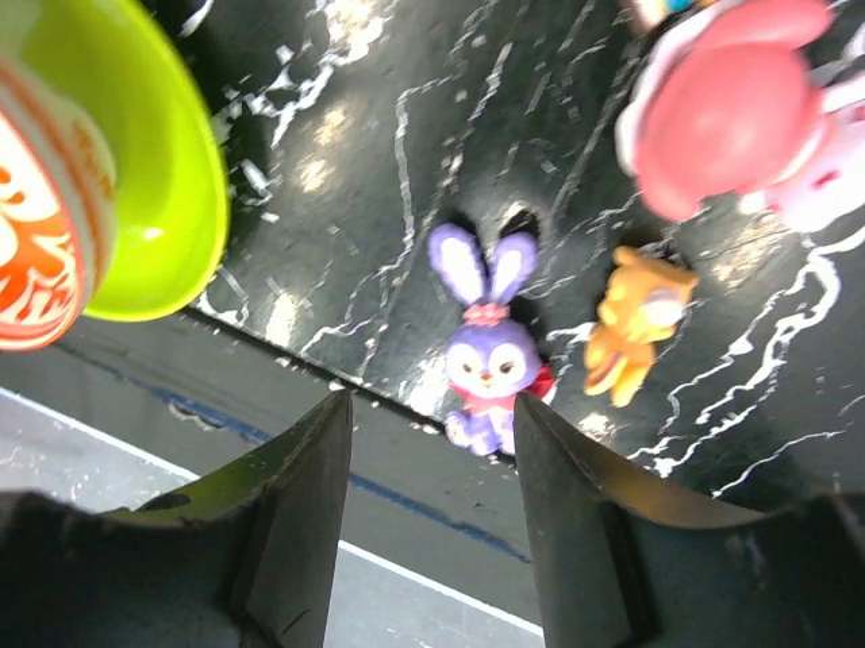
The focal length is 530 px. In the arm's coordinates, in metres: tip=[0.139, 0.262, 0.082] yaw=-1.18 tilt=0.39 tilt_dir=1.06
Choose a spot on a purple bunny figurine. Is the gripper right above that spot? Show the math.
Purple bunny figurine: pixel (493, 363)
Where the gripper would land: (472, 297)
Offset right in the picture ≈ 0.012 m
Offset up in the picture ≈ -0.018 m
Picture right, in the arm's axes = (cos(yaw), sin(yaw)) = (cos(-1.18), sin(-1.18)) = (0.381, -0.925)
Picture up, in the arm's axes = (-sin(yaw), cos(yaw)) = (0.925, 0.381)
Move = offset right · picture right + offset up · picture up = 0.012 · (0.381, -0.925) + (-0.018) · (0.925, 0.381) = (-0.012, -0.018) m
Goal = tip + move = (0.139, 0.262) + (-0.012, -0.018) = (0.127, 0.244) m
Distance to move = √((-0.012)² + (-0.018)²) = 0.022 m
Lined up (within 0.02 m)? 0.022 ≥ 0.02, so no
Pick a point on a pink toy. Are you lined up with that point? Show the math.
Pink toy: pixel (727, 114)
Where the gripper would land: (472, 297)
Offset right in the picture ≈ 0.066 m
Offset up in the picture ≈ 0.072 m
Picture right, in the arm's axes = (cos(yaw), sin(yaw)) = (cos(-1.18), sin(-1.18)) = (0.381, -0.925)
Picture up, in the arm's axes = (-sin(yaw), cos(yaw)) = (0.925, 0.381)
Move = offset right · picture right + offset up · picture up = 0.066 · (0.381, -0.925) + 0.072 · (0.925, 0.381) = (0.092, -0.034) m
Goal = tip + move = (0.139, 0.262) + (0.092, -0.034) = (0.231, 0.228) m
Distance to move = √(0.092² + (-0.034)²) = 0.098 m
Lined up (within 0.02 m)? 0.098 ≥ 0.02, so no
